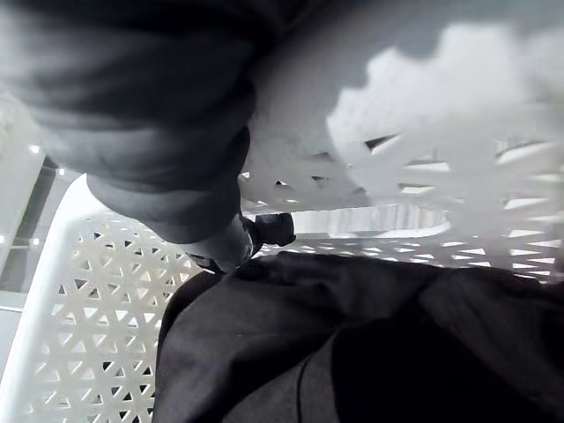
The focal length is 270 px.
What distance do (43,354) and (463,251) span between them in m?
0.205

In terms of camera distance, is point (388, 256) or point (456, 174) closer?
point (456, 174)

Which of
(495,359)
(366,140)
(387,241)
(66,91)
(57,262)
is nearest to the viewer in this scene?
(66,91)

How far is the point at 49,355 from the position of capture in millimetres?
137

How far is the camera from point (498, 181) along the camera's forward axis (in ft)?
0.204

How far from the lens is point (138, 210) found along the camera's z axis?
6.1 cm

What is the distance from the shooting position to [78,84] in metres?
0.038

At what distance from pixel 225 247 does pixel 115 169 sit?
1.65 inches

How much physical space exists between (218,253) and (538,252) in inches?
4.29

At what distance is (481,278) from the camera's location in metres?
0.109

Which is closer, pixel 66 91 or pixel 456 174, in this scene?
pixel 66 91

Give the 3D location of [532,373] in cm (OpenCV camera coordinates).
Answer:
(8.0, 4.7, 8.0)

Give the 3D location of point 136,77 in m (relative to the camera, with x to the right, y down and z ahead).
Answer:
(-0.020, -0.021, 0.039)

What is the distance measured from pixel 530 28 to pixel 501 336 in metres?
0.095

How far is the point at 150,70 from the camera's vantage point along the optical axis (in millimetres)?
39

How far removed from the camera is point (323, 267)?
0.145 metres

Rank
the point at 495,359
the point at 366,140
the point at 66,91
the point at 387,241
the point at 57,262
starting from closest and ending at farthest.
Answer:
the point at 66,91 < the point at 366,140 < the point at 495,359 < the point at 387,241 < the point at 57,262

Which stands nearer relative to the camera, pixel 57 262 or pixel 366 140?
pixel 366 140

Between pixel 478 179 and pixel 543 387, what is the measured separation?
7.0cm

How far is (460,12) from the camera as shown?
0.116 feet

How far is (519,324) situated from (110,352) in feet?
0.655

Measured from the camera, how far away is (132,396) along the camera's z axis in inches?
6.62

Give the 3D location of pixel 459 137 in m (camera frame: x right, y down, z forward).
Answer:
(0.036, -0.017, 0.053)
